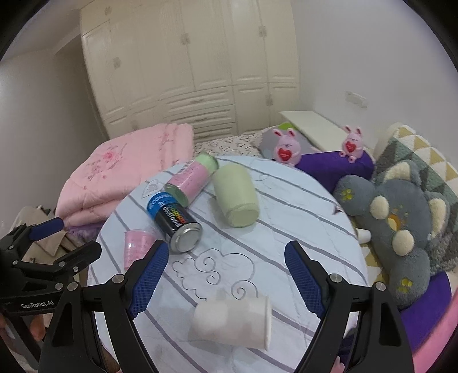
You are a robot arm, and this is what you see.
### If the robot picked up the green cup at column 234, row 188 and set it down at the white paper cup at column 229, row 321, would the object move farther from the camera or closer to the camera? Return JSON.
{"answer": "closer"}

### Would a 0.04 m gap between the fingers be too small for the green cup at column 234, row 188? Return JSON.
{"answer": true}

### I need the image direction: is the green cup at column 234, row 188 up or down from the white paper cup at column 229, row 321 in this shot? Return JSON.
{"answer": "up"}

